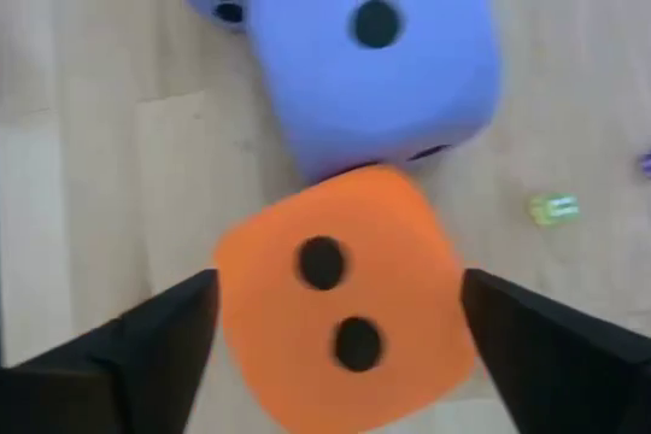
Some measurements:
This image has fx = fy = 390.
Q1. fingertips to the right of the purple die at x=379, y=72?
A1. no

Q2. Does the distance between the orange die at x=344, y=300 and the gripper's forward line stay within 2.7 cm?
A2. yes

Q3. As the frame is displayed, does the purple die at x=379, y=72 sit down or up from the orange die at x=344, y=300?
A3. up

